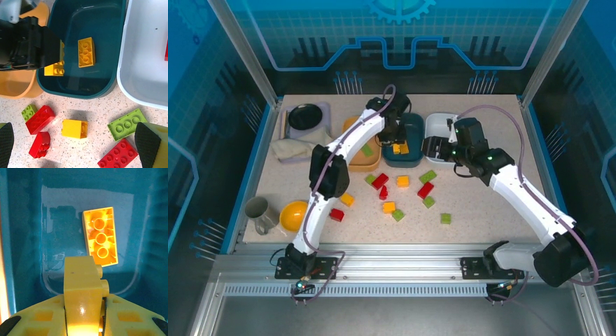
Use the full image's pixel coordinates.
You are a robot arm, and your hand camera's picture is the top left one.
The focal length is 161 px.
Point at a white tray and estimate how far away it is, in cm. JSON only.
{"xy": [145, 65], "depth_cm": 29.9}
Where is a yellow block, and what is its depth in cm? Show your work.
Pixel: (74, 129)
Edge pixels: (62, 128), (87, 130)
Size in the image = √((87 − 62)² + (130 − 128)²) = 25 px
True size ≈ 4.9 cm
Depth = focal length × true size / size in the image = 161 × 4.9 / 25 = 31.6 cm
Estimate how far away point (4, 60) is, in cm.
19.6
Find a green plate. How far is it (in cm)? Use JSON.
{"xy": [126, 124], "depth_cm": 27.8}
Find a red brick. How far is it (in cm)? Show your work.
Pixel: (39, 119)
Edge pixels: (28, 130), (51, 109)
Size in the image = √((51 − 28)² + (130 − 109)²) = 31 px
True size ≈ 6.9 cm
Depth = focal length × true size / size in the image = 161 × 6.9 / 31 = 35.8 cm
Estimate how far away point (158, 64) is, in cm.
29.0
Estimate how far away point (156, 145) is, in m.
0.071
